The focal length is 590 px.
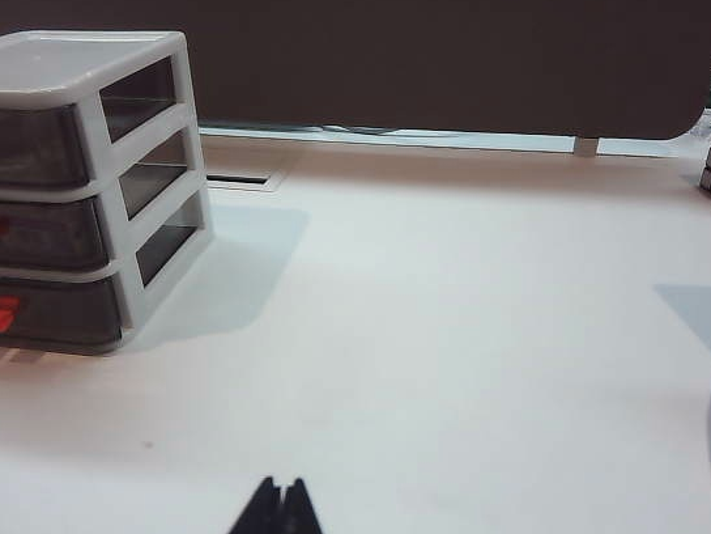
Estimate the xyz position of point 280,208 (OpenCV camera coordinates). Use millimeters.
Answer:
(-69, -54, 547)

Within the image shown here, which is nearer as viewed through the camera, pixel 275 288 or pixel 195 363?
pixel 195 363

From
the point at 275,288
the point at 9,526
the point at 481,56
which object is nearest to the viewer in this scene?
the point at 9,526

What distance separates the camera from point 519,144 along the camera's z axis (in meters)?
0.695

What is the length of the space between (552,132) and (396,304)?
13.54 inches

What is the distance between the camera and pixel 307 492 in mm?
275

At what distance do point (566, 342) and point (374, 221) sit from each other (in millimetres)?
206

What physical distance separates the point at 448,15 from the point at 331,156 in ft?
0.617

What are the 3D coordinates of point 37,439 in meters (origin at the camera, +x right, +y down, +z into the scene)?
(-0.164, 0.089, 0.304)

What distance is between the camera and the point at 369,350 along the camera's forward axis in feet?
1.208

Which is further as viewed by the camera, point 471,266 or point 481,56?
point 481,56

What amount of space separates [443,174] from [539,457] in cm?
37.3

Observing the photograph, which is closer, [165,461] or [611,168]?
[165,461]

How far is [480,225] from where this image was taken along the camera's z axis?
0.517m

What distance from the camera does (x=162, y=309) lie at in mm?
405

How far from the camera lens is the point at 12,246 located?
0.327m

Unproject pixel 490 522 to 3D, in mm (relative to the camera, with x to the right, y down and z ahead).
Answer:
(59, 112, 263)

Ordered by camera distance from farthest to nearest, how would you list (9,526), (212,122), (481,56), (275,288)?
(212,122), (481,56), (275,288), (9,526)

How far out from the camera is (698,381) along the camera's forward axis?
0.344 m

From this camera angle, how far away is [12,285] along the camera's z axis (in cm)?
34.1

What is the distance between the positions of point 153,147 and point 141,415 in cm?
16.1

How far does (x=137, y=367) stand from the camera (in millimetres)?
353

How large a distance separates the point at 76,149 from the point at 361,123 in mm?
424
